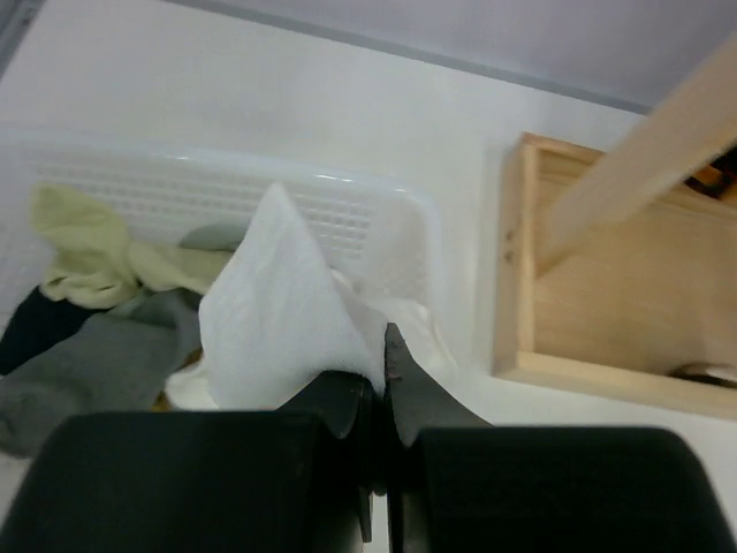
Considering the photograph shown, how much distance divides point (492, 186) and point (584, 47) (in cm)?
20.8

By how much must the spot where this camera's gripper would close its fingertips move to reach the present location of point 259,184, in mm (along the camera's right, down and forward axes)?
(-85, -87, 181)

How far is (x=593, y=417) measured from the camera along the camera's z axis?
15.95 inches

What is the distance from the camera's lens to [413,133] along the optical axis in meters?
0.486

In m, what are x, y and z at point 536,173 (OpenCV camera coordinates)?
(0.154, -0.099, 0.428)

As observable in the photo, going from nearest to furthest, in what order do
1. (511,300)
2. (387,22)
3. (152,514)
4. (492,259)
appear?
(152,514) → (511,300) → (492,259) → (387,22)

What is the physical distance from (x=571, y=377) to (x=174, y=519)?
0.382 metres

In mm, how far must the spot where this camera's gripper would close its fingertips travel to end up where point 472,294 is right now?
295

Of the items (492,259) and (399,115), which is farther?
(399,115)

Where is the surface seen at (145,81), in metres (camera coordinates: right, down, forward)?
(-0.233, -0.200, 0.454)

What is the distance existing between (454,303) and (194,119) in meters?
0.315

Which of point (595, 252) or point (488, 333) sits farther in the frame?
point (595, 252)

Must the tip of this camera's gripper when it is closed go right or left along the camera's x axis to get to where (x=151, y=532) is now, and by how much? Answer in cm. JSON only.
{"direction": "left", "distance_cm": 1.6}

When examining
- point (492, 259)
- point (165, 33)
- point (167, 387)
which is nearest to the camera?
point (167, 387)

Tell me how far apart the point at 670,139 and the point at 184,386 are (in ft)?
1.124

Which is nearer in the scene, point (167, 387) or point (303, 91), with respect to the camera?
point (167, 387)

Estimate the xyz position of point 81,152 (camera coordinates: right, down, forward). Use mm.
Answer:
(-202, -86, 307)

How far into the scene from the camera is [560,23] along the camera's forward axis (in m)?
0.493

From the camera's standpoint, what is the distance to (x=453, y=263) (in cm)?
43.8

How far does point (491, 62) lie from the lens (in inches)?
21.69

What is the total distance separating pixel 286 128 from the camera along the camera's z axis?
1.514ft

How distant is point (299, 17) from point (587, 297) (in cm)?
44.8

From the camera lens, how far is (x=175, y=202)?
1.135 feet

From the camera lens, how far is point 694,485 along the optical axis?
31 mm

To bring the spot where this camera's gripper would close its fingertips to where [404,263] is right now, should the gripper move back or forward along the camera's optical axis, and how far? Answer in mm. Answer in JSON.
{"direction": "forward", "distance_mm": 198}

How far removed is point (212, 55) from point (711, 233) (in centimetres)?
58.4

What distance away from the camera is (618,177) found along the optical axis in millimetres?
295
